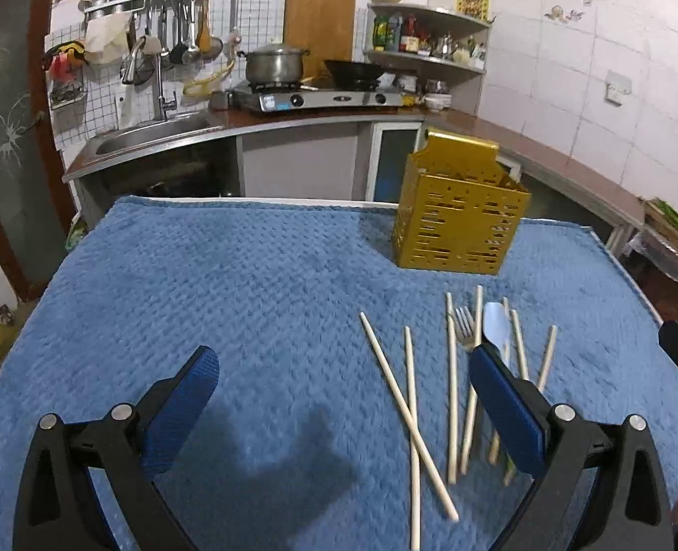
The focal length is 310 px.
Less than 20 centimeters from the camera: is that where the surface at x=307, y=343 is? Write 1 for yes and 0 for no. 0
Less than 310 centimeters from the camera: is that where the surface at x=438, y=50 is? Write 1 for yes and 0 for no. 1
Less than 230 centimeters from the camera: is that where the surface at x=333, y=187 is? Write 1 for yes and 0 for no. 1
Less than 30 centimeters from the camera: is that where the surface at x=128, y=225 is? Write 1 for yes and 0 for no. 0
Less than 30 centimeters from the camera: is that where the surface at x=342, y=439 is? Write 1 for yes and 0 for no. 1
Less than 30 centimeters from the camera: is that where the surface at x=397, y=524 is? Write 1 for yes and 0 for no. 1
